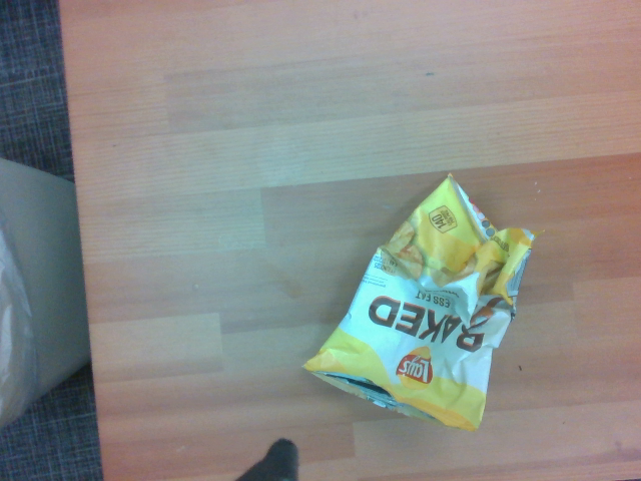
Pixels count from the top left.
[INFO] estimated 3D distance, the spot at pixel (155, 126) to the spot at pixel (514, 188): 0.259 metres
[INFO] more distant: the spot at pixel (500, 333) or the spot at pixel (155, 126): the spot at pixel (155, 126)
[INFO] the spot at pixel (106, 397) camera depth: 0.436 metres
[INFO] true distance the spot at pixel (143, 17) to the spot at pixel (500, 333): 0.326 metres
